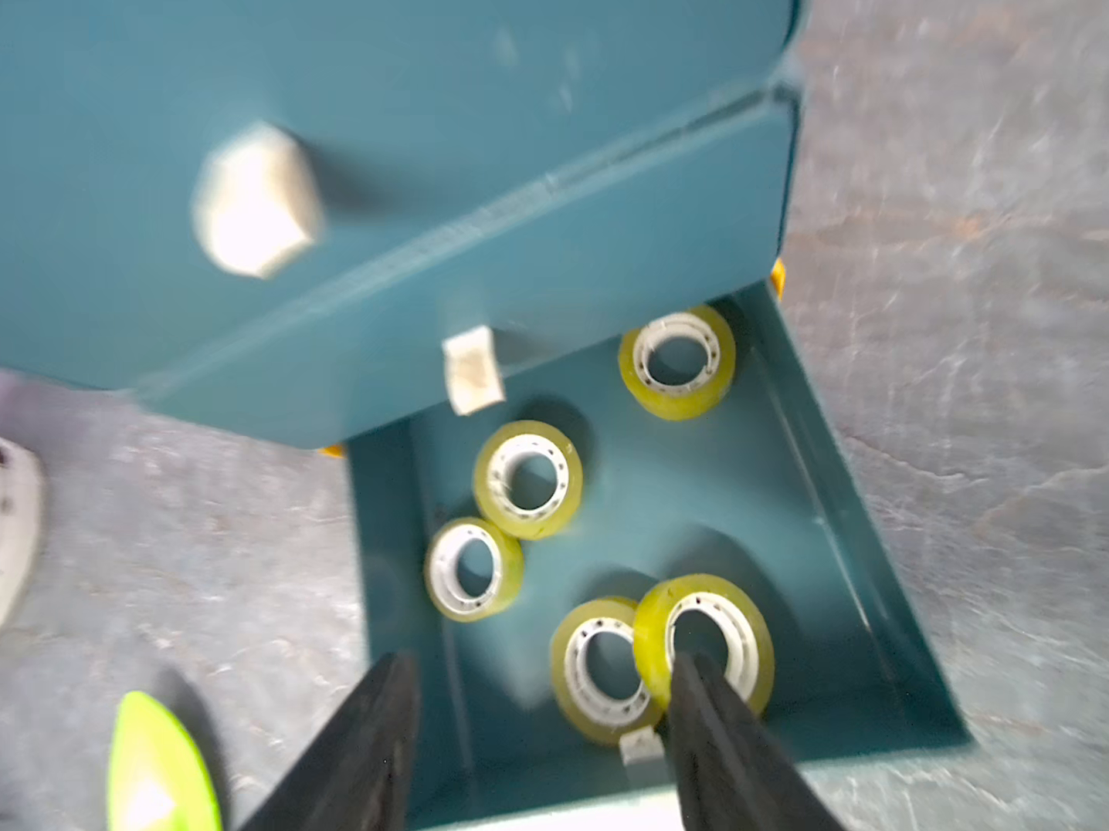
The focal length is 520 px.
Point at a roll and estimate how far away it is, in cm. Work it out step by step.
Pixel: (675, 403)
Edges: (626, 384), (735, 348)
Size in pixels = √((735 − 626)² + (384 − 348)²) = 115 px
True size ≈ 4.9 cm
Distance = focal length × true size / size in pixels = 520 × 4.9 / 115 = 22.2 cm
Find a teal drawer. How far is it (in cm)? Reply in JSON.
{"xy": [727, 493], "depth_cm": 22.5}
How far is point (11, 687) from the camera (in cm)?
35.6
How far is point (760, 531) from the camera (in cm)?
21.6
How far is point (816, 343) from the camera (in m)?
0.229
